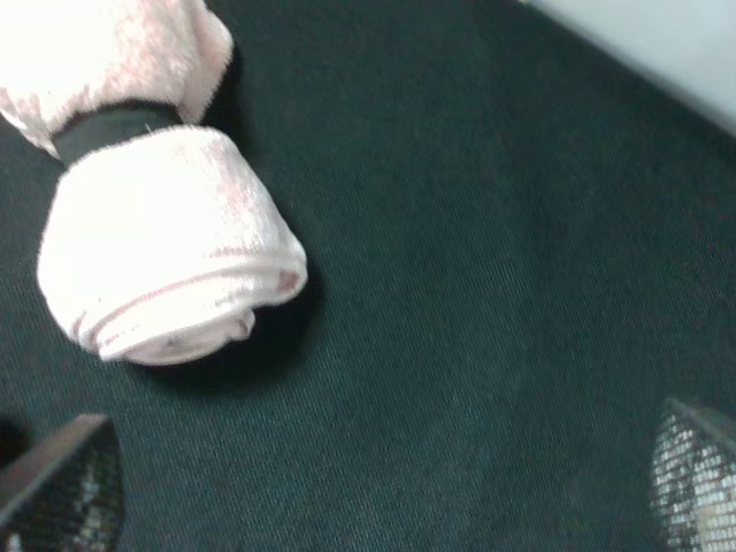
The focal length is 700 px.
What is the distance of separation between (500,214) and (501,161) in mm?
28

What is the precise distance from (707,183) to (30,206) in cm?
34.8

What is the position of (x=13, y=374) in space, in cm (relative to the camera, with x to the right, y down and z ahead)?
(-16.1, 4.4, 31.9)

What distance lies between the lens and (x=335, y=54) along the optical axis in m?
0.36

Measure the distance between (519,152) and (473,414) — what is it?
13.9 centimetres

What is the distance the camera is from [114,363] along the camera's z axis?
327mm

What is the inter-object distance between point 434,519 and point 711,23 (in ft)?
0.91

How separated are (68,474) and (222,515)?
9.88 inches

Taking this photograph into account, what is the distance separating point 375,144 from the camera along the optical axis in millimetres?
358

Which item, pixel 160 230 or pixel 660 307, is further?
pixel 660 307

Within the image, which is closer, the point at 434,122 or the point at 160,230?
the point at 160,230

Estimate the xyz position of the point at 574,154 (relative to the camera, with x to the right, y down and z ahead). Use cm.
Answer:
(10.9, -6.6, 37.6)

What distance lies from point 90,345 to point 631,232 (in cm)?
27.3

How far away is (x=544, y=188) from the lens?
0.37m

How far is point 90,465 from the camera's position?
3.93 inches

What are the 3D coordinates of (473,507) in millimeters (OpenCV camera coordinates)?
(51, 114, 348)

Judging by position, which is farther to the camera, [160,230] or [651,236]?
[651,236]

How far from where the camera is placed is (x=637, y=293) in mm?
374

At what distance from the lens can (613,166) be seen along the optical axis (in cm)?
37.9

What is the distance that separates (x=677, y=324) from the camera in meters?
0.38

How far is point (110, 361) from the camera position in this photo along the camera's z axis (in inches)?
12.86
